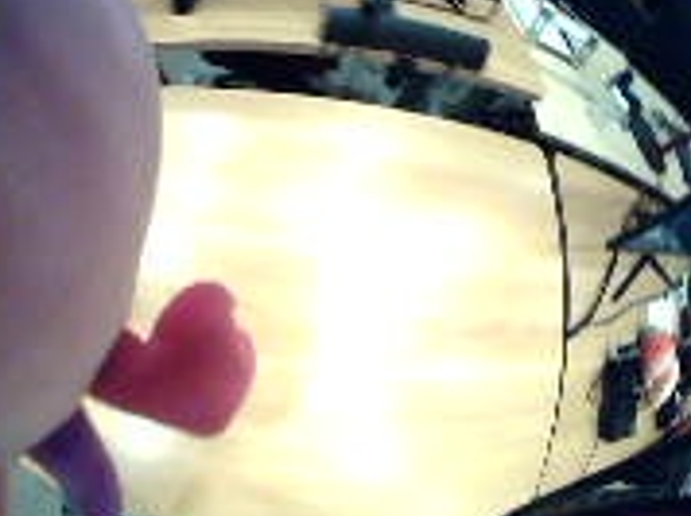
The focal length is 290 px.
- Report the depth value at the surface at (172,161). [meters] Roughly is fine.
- about 0.39 meters
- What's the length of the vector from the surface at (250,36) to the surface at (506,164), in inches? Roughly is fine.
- about 20 inches
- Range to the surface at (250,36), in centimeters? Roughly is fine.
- about 39 centimeters
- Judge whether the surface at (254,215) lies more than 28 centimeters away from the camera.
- yes
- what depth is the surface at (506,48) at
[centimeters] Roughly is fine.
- about 49 centimeters
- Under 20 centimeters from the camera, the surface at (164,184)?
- no
